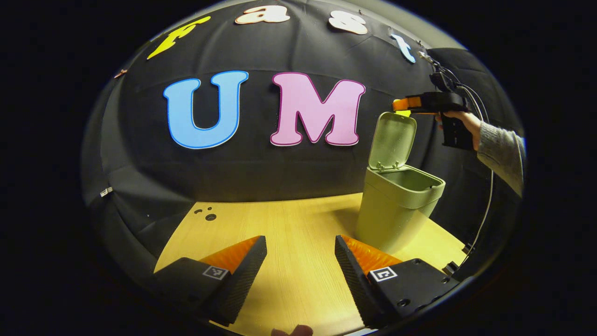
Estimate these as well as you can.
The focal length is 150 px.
**Question:** Of the green bin seen at [396, 210] and the wooden table seen at [288, 224], is the latter farther from the camera?
[a] No
[b] Yes
**Answer:** [b]

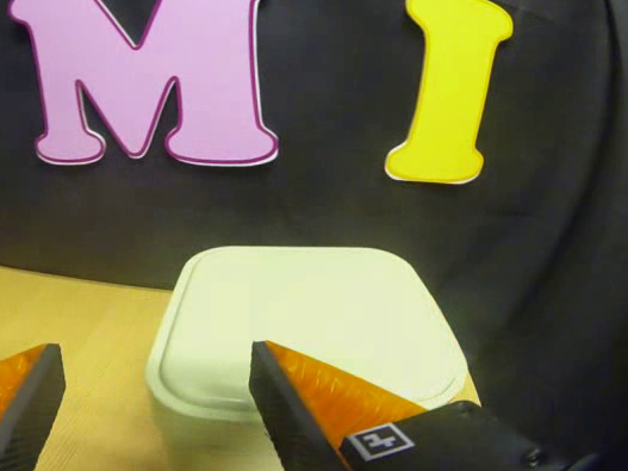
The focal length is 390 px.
**Question:** Of the lid seen at [309, 315] and the point at [79, 295], is the latter farther from the camera?
[a] Yes
[b] No
**Answer:** [a]

